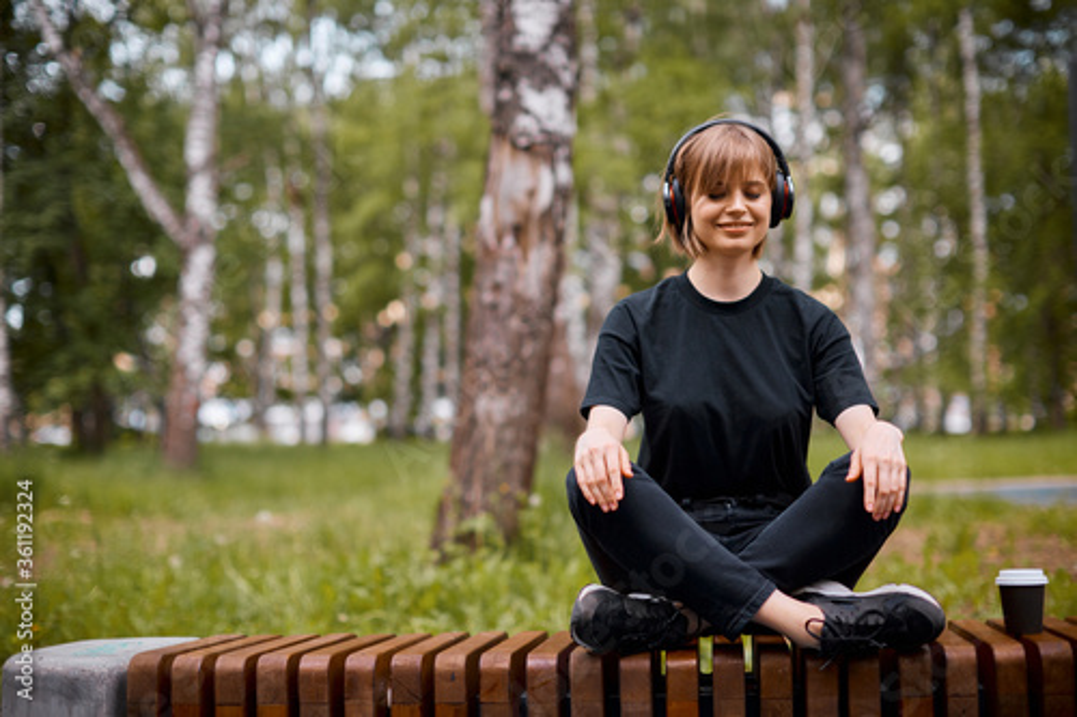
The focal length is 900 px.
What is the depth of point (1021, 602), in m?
2.33
